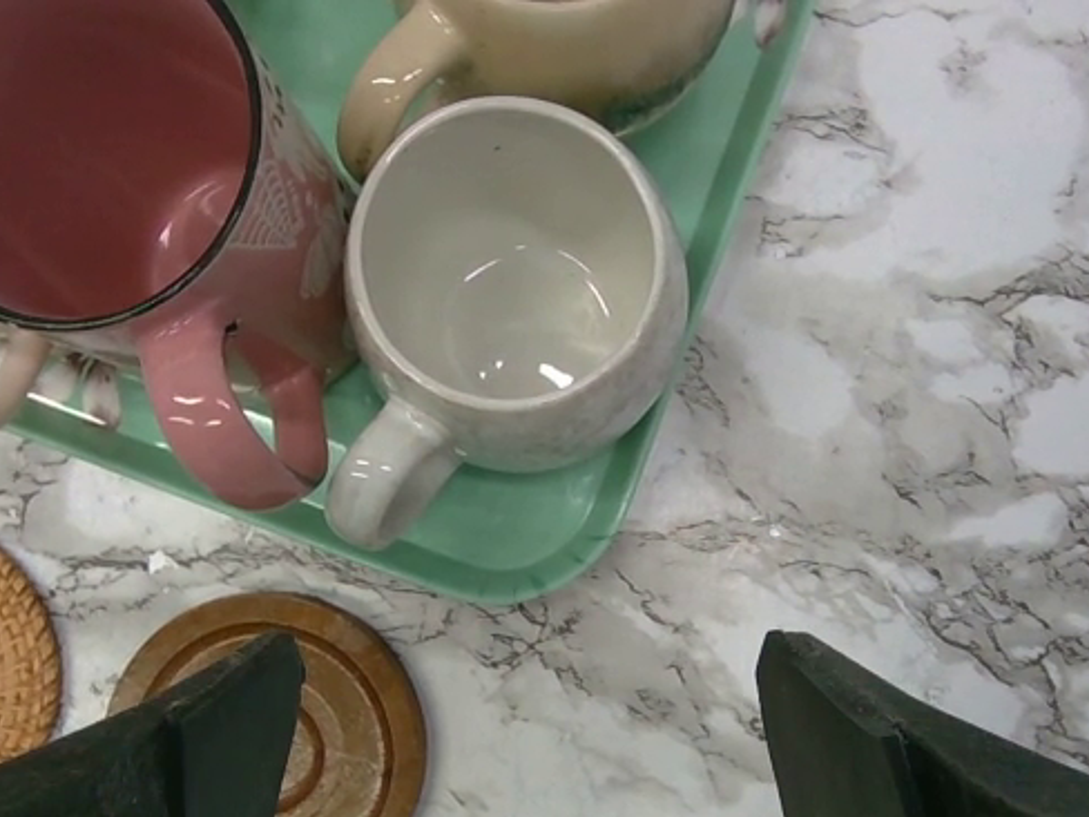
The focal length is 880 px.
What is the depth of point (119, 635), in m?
0.31
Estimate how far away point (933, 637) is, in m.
0.30
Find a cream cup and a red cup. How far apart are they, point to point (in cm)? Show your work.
Cream cup: at (509, 302), depth ~ 29.3 cm
Red cup: at (63, 157), depth ~ 22.9 cm
Offset in the image plane ~ 11.6 cm
Depth offset = 29.3 - 22.9 = 6.4 cm
Straight-line distance = sqrt(offset in the image plane**2 + depth offset**2) = sqrt(11.6**2 + 6.4**2) = 13.2 cm
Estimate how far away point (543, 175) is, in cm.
24.4
